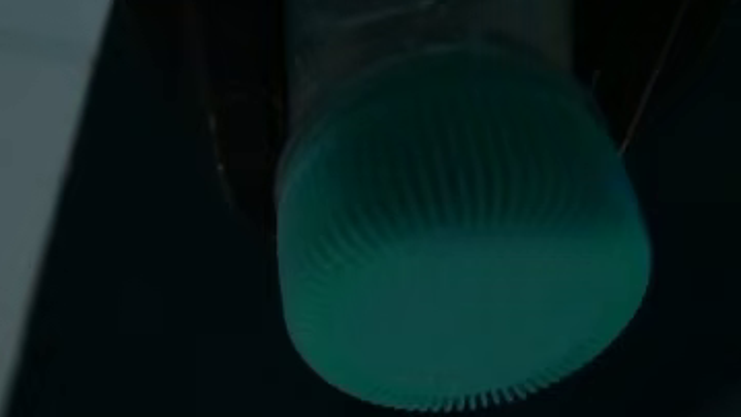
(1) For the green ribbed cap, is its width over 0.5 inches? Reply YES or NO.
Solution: YES
